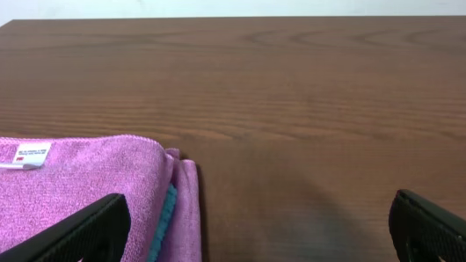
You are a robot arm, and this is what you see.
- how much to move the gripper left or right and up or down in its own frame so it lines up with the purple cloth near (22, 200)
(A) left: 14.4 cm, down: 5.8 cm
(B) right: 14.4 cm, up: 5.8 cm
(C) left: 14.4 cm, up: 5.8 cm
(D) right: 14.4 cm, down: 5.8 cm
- (A)
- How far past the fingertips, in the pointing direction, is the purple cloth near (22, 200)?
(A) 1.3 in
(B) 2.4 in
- (B)
